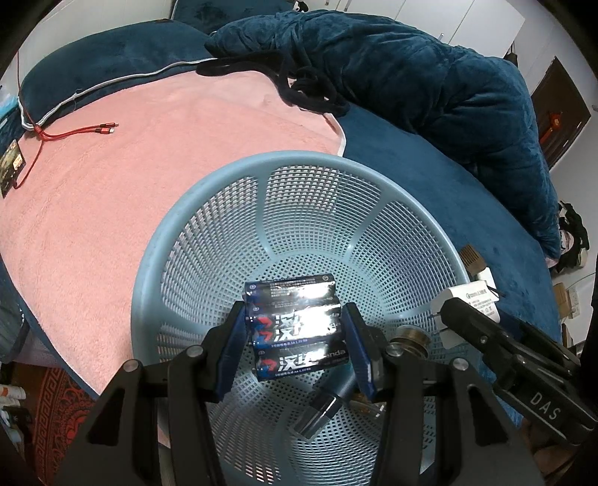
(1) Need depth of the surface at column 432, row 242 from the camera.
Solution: The camera is 195 mm from the surface at column 432, row 242.
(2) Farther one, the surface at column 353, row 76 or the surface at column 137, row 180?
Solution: I think the surface at column 353, row 76.
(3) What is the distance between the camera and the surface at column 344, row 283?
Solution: Close to 214 mm.
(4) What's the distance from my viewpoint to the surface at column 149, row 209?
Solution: 188 mm, roughly.
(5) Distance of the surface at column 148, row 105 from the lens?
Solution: About 275 mm from the camera.
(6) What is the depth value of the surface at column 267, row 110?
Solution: 363 mm from the camera.
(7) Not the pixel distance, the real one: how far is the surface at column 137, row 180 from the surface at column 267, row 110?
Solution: Somewhere around 271 mm.
